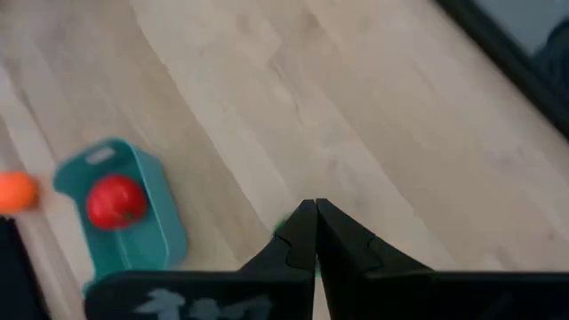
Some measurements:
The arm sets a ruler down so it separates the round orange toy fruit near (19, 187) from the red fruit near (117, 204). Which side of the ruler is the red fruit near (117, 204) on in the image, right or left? right
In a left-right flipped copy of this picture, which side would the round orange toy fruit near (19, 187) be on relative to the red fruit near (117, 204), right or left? right
